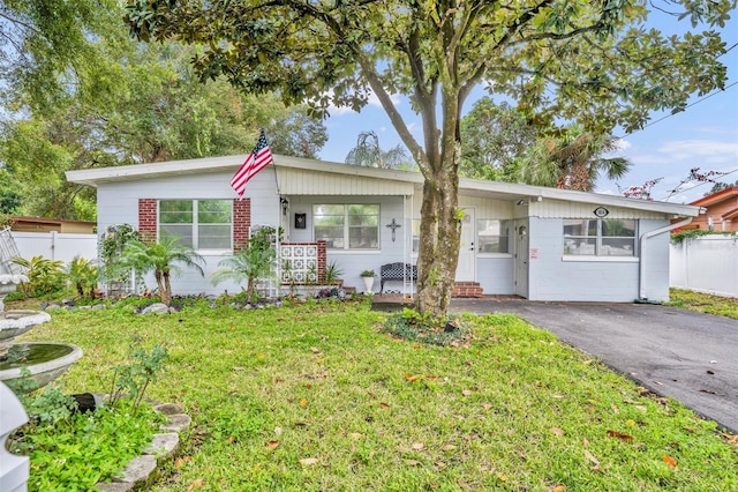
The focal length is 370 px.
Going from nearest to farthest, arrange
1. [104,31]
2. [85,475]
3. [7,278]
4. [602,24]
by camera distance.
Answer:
[85,475]
[7,278]
[602,24]
[104,31]

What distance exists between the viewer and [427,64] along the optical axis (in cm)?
634

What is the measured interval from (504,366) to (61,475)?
13.1 feet

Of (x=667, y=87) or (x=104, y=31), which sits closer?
(x=667, y=87)

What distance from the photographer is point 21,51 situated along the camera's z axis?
795 cm

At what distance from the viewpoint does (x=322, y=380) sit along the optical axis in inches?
154

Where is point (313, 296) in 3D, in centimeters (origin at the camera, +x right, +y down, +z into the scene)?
(-135, 121, 897)

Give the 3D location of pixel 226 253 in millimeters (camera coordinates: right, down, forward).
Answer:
(-3461, 182, 9023)

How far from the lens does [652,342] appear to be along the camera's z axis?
5656 millimetres

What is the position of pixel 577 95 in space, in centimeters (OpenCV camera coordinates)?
(372, -269, 664)

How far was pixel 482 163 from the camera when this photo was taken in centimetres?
2069

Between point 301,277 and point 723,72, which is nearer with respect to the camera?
point 723,72

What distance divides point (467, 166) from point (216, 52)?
16.7 m

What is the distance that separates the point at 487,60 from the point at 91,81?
8.59 meters

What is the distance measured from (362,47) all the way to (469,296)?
6.71 m

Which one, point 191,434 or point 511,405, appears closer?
point 191,434

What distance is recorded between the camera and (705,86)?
5922 millimetres

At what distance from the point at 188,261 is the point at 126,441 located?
600cm

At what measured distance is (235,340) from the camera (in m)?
5.35

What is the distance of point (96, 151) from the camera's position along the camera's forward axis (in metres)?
15.1

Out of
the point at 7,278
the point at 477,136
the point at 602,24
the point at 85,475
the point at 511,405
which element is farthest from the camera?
the point at 477,136

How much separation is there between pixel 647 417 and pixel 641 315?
5.64 meters

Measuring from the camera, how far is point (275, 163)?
8.55m
